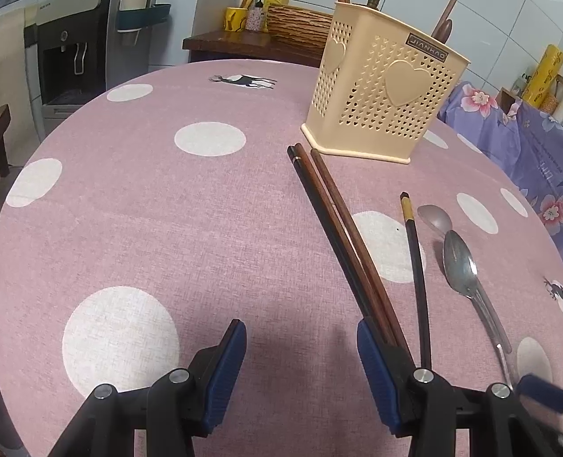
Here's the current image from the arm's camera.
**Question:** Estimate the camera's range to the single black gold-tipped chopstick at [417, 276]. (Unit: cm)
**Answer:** 18.0

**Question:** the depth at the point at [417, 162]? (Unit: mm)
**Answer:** 320

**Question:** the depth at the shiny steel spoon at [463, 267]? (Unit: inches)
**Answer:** 7.0

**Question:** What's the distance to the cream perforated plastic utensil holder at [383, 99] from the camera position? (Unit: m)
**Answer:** 0.233

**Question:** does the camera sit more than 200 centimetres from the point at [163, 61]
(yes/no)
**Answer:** no

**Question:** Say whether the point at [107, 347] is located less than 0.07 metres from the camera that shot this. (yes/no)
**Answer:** no

